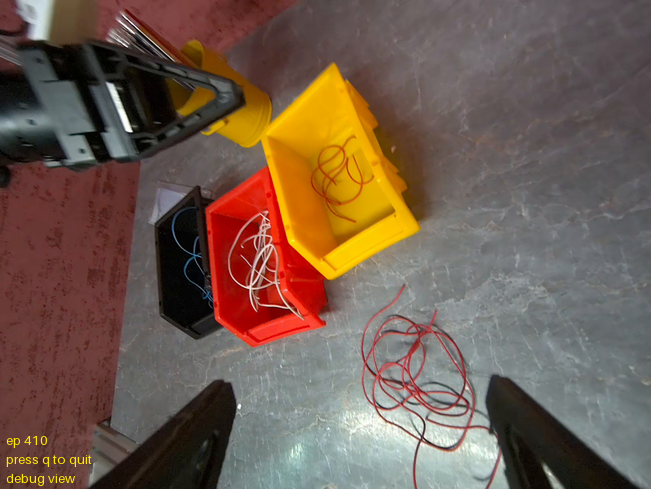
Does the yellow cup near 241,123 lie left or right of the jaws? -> left
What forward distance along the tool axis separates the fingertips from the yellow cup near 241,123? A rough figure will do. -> 38 cm
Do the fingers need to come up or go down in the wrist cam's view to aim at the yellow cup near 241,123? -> up
